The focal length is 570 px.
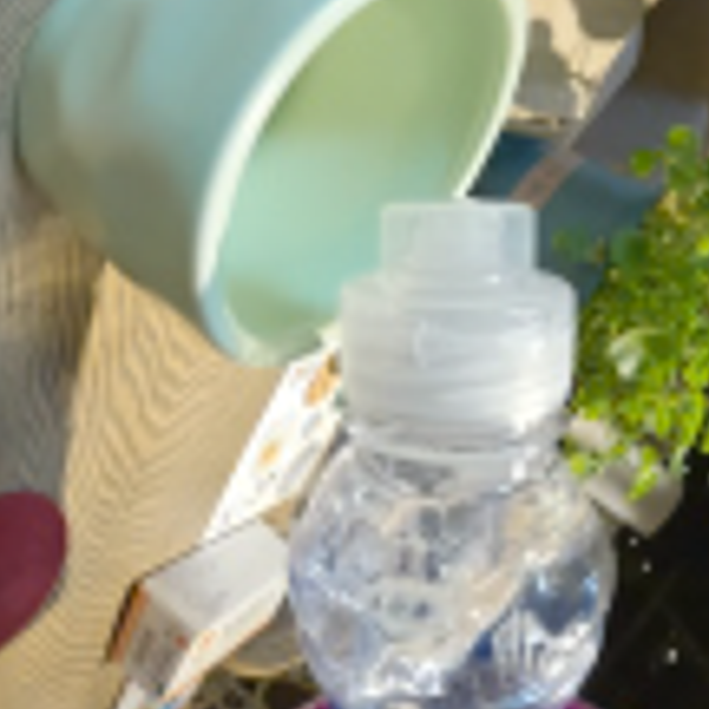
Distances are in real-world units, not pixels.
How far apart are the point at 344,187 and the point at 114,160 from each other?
8.4 cm

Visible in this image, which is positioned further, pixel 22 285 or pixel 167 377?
pixel 167 377

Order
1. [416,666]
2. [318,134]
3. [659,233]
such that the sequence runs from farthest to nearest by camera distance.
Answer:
[659,233] → [318,134] → [416,666]

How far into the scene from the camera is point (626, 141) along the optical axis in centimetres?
126.2

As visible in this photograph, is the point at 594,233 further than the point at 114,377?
Yes

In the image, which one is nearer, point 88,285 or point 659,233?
point 88,285

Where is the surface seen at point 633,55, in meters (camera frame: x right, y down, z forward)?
(0.622, -0.773, 1.140)

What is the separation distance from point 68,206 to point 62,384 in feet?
0.29

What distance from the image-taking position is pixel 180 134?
8.1 cm

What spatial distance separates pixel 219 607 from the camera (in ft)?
1.08

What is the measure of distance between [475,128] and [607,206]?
21.3 centimetres

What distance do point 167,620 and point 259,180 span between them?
0.26m

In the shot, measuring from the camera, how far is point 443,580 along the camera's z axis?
78 millimetres

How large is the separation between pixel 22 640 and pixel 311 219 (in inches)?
9.28

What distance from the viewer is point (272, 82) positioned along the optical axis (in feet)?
0.24

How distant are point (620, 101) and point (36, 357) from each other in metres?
1.48

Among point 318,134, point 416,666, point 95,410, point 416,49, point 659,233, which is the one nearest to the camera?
point 416,666

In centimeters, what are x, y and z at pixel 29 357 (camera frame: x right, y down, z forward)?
(-10.3, -0.4, 15.9)

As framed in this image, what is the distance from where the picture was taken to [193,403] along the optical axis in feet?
0.88

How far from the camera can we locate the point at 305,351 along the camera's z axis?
0.437ft

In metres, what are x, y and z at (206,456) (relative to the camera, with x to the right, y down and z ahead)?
(-0.084, 0.054, 0.313)

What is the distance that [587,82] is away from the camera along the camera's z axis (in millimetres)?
317

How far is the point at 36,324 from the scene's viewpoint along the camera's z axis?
15.5 centimetres
